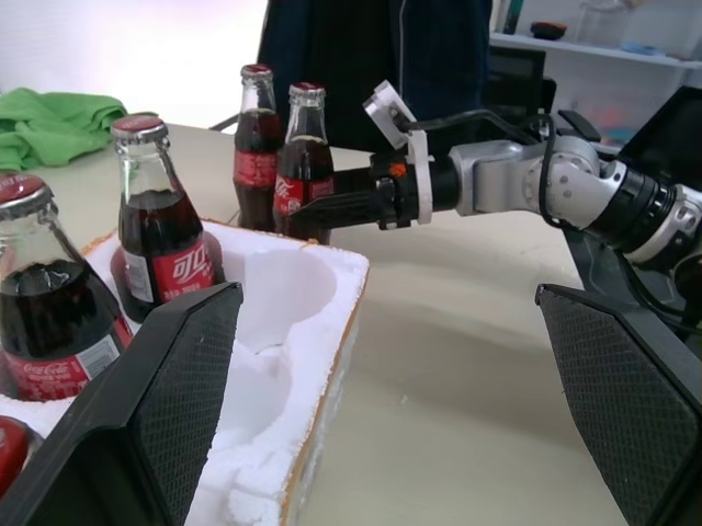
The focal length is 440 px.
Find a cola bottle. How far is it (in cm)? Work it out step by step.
Pixel: (305, 167)
Opposite edges: (279, 160), (332, 164)
Size in pixels = sqrt((332 - 279)^2 + (164 - 160)^2) = 53 px
True size: about 4.4 cm
Depth = focal length * true size / size in pixels = 440 * 4.4 / 53 = 36.5 cm
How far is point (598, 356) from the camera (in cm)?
7.8
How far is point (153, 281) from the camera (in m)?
0.252
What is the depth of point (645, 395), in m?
0.066
